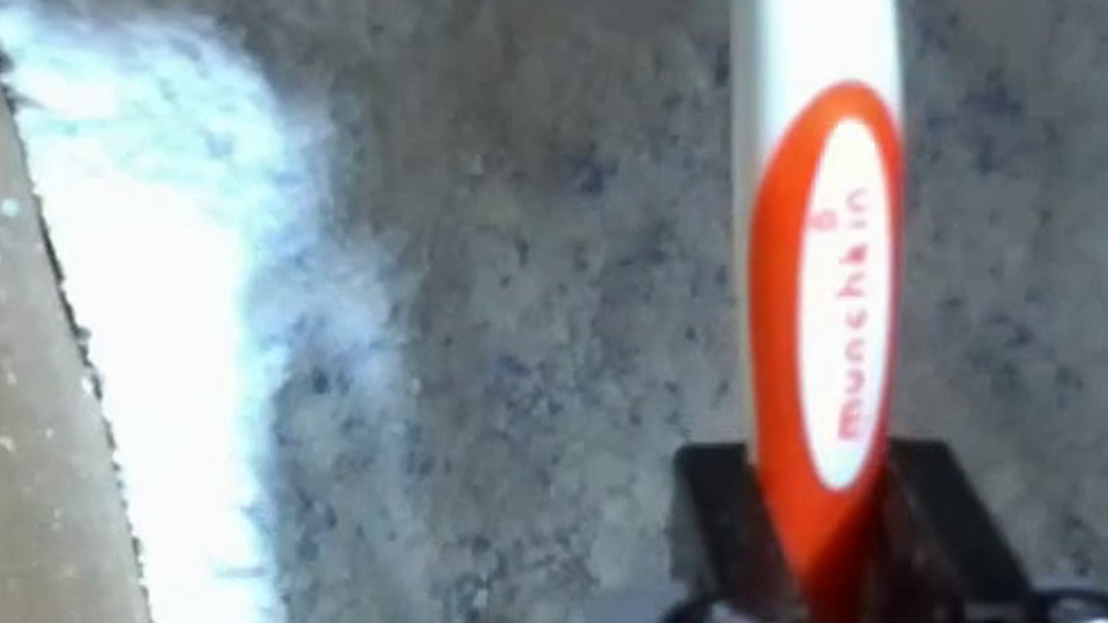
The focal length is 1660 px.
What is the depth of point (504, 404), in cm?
22.9
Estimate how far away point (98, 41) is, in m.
0.19
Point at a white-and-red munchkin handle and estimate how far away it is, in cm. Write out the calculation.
Pixel: (819, 78)
Edge pixels: (738, 200), (901, 196)
Apparent span = √((901 − 738)² + (200 − 196)²) = 163 px
Physical span ≈ 1.5 cm
Depth = focal length × physical span / apparent span = 1660 × 1.5 / 163 = 15.3 cm
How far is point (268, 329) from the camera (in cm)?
21.5
